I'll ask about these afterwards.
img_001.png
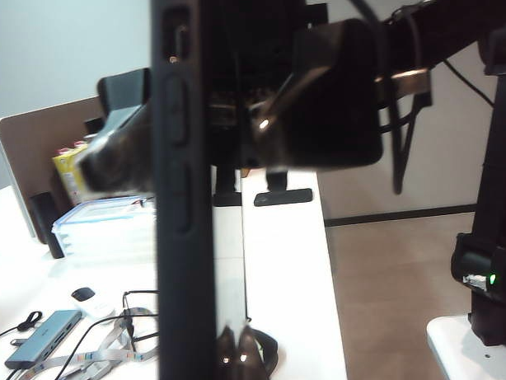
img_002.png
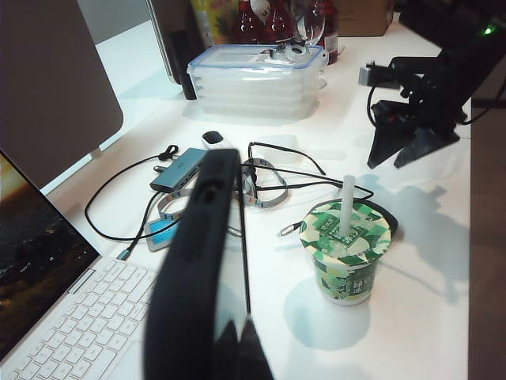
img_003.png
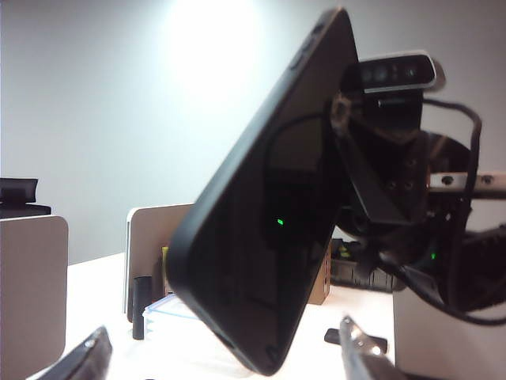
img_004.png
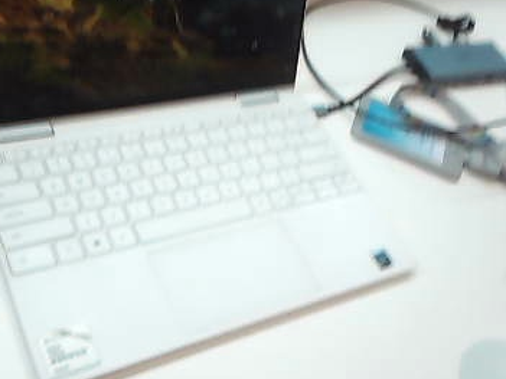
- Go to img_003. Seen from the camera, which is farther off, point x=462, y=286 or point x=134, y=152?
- Point x=134, y=152
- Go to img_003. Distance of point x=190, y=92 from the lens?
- 2.499 meters
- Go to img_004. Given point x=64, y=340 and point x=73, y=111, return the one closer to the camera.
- Point x=64, y=340
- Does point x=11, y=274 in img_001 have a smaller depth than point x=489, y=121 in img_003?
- Yep
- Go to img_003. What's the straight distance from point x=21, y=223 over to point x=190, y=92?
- 1.958 meters
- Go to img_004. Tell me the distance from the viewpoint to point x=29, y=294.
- 0.412 meters
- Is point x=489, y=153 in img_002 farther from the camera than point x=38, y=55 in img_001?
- Nope
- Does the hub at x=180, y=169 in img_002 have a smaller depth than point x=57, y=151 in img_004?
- Nope
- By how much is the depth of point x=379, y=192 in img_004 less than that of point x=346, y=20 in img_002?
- 0.561 meters
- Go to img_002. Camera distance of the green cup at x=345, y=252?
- 0.353 meters
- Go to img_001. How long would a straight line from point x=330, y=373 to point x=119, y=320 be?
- 0.349 meters
